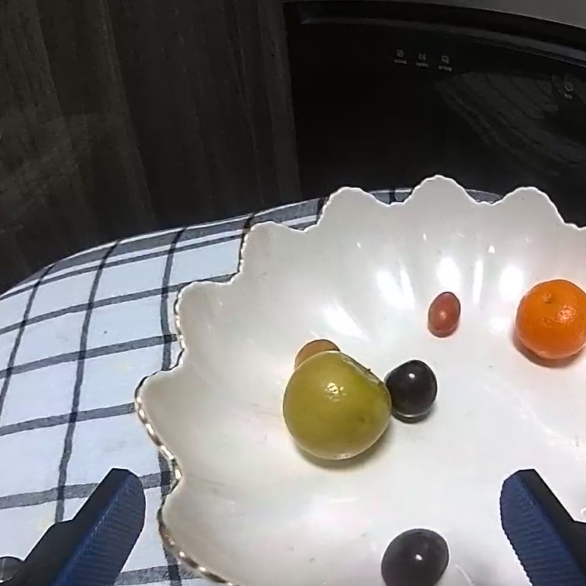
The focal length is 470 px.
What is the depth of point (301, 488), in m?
0.21
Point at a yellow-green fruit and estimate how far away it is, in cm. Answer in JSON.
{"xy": [337, 407], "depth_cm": 19.2}
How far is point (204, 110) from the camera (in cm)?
53.4
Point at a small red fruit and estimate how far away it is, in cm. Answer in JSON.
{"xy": [444, 312], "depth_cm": 26.6}
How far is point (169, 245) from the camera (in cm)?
37.8
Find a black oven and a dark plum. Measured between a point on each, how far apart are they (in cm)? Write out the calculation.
Black oven: pixel (518, 117), depth ~ 40.2 cm
Dark plum: pixel (410, 388), depth ~ 21.8 cm
Gap across the image ~ 29.9 cm
Depth gap = 40.2 - 21.8 = 18.4 cm
Distance = sqrt(gap across the image**2 + depth gap**2) = sqrt(29.9**2 + 18.4**2) = 35.1 cm
